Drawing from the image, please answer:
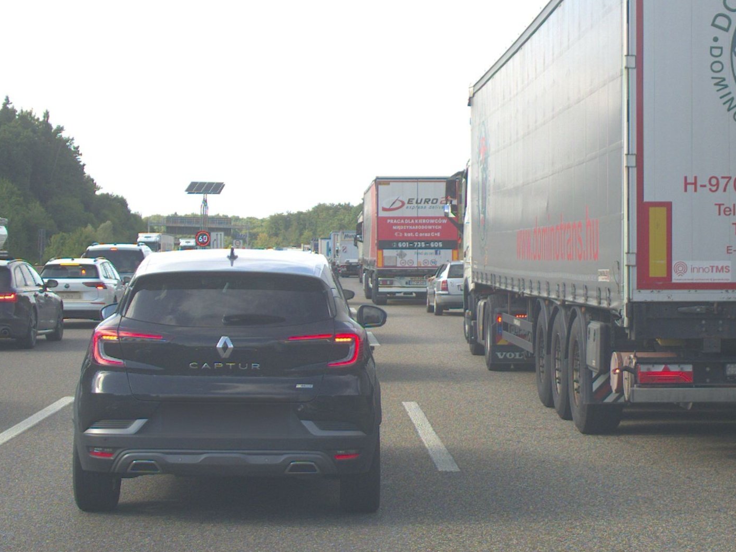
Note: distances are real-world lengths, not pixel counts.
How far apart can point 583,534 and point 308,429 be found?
1.65 meters

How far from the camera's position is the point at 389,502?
1022 centimetres

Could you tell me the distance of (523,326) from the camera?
23.2 m

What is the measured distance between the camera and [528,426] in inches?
648

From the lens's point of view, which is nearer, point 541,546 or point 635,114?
point 541,546

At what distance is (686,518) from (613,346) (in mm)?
3742

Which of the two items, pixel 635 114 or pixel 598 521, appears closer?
pixel 598 521

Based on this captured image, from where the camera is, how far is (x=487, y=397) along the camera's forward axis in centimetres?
1959

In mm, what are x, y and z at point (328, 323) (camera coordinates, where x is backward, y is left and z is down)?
(-10125, 224, 266)

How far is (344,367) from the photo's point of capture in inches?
391

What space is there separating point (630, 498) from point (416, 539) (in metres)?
2.77

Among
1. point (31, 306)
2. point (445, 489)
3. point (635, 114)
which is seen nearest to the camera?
point (445, 489)

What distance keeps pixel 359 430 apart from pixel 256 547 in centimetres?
92

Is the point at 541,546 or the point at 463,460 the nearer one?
the point at 541,546

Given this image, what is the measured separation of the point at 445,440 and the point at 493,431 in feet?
3.07

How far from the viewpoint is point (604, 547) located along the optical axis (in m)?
9.61

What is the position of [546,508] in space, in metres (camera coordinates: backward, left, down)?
(-11.00, -1.09, 1.41)

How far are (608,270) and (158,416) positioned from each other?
13.0ft

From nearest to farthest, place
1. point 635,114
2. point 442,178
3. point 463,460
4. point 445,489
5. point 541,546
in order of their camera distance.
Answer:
point 541,546, point 445,489, point 635,114, point 463,460, point 442,178

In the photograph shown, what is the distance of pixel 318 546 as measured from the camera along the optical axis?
31.6ft

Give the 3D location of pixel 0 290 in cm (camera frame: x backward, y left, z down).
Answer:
(-2795, 571, 22)

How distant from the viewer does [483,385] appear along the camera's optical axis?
21331 millimetres

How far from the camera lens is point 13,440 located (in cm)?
1466
